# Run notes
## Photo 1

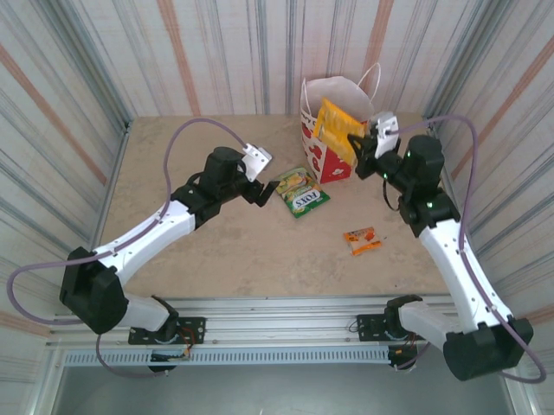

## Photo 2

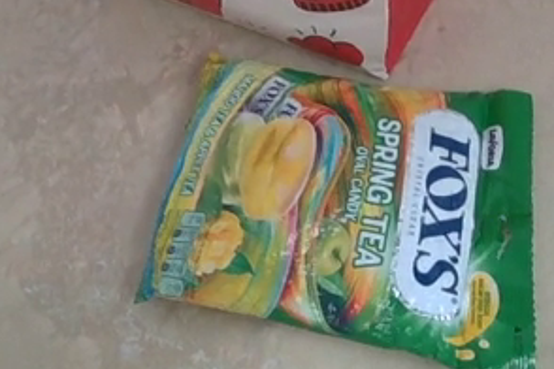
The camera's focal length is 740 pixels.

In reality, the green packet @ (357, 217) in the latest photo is 162 mm wide.
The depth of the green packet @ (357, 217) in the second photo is 312 mm.
